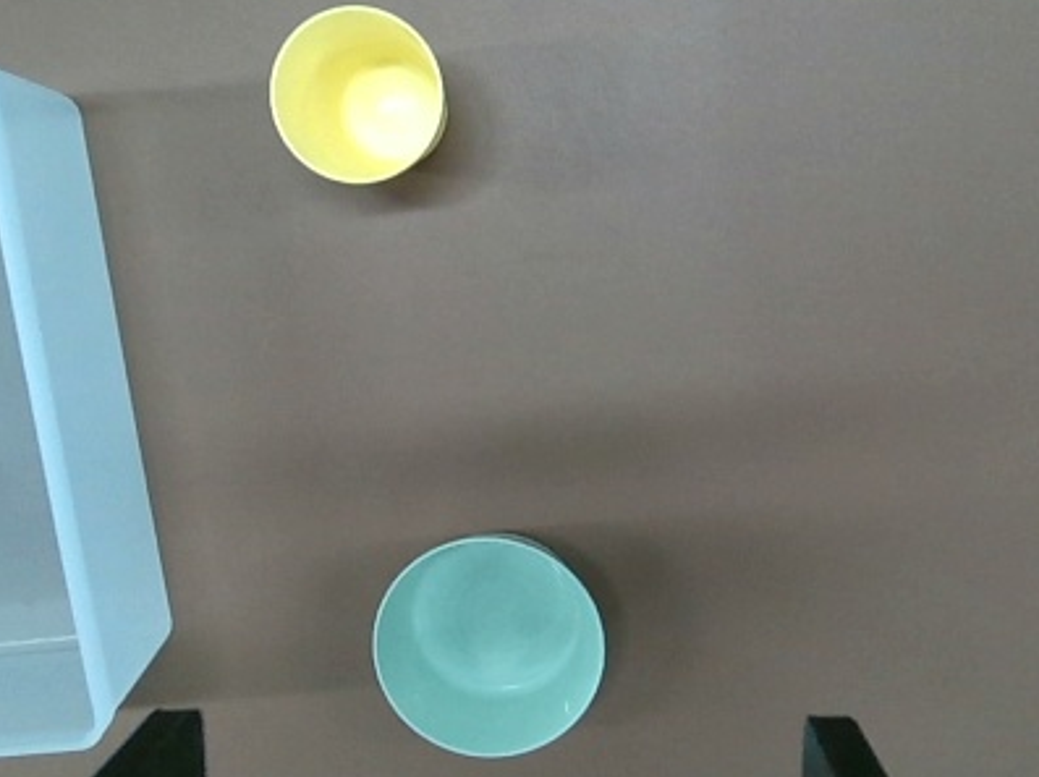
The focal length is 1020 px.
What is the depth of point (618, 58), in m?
0.523
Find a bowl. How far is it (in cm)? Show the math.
Position in the image: (488, 626)
Edge pixels: (410, 569), (569, 728)
Size in pixels = √((569 - 410)² + (728 - 569)²) = 225 px
Real size ≈ 12.1 cm
Distance from the camera = focal length · real size / size in pixels = 1020 · 12.1 / 225 = 54.9 cm
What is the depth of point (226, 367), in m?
0.551
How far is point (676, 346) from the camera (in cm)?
54.4
